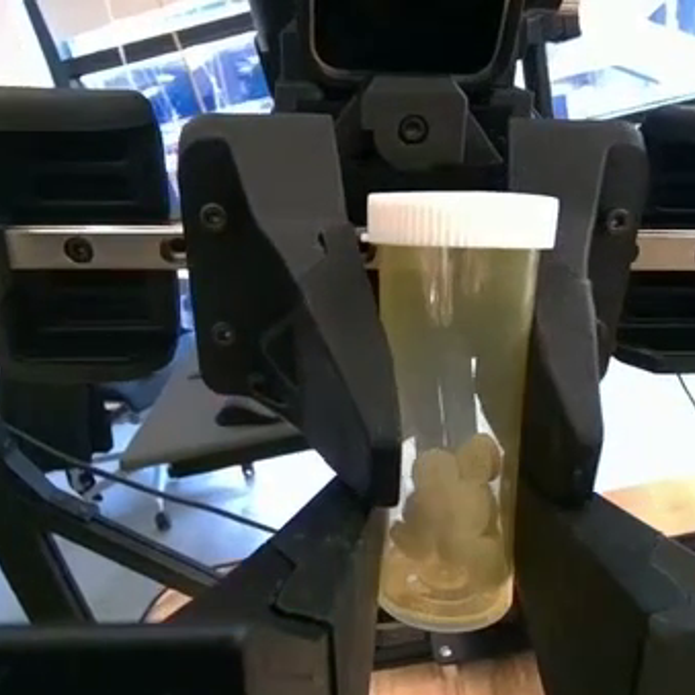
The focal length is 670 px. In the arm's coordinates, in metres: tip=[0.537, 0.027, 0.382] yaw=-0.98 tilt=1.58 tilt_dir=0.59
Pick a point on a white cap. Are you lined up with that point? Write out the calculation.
White cap: pixel (417, 218)
Going straight down, the gripper lands at: (450, 481)
Error right in the picture: about 0.004 m
Error up in the picture: about -0.005 m (as if seen from straight overhead; perspective puts the point's pixel above the landing spot)
Picture right, in the arm's axes = (cos(yaw), sin(yaw)) = (cos(-0.98), sin(-0.98)) = (0.557, -0.830)
Picture up, in the arm's axes = (-sin(yaw), cos(yaw)) = (0.830, 0.557)
Move = error right * picture right + error up * picture up = 0.004 * (0.557, -0.830) + (-0.005) * (0.830, 0.557) = (-0.002, -0.006) m
New position = tip + move = (0.537, 0.027) + (-0.002, -0.006) = (0.535, 0.021) m
Distance to move = sqrt((-0.002)^2 + (-0.006)^2) = 0.006 m
Lined up (within 0.02 m)? 0.006 < 0.02, so yes
